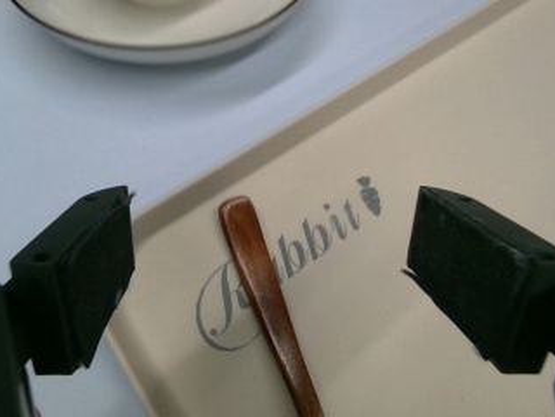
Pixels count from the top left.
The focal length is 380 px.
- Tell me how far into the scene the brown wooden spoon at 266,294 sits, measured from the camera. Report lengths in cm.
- It's about 15.7 cm away.
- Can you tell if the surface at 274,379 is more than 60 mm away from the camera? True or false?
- True.
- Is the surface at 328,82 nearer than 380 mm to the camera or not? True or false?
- True.
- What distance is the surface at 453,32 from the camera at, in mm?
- The camera is 220 mm from the surface at 453,32.
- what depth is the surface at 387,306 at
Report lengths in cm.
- Approximately 16.2 cm.
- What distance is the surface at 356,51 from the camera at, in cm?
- Close to 22.3 cm.
